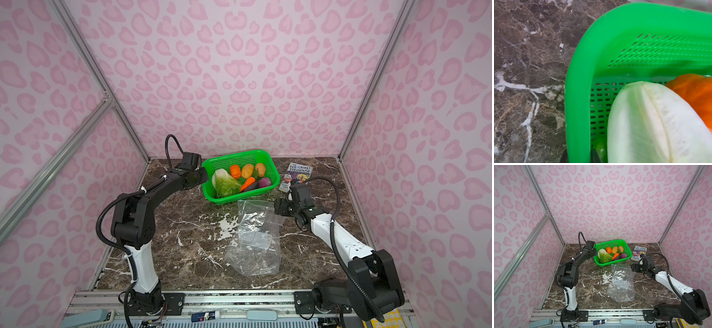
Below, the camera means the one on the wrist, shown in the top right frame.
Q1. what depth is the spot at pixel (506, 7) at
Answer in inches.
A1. It's roughly 6.6 in from the lens.

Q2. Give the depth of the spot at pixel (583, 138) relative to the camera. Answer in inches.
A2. Looks like 3.4 in.

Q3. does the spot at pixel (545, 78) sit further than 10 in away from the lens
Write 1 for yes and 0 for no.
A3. 0

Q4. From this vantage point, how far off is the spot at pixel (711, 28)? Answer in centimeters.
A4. Somewhere near 14.7 cm.

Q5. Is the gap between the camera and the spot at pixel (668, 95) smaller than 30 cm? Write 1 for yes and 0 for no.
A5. 1

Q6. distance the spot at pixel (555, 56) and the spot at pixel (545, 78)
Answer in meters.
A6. Somewhere around 0.033 m.

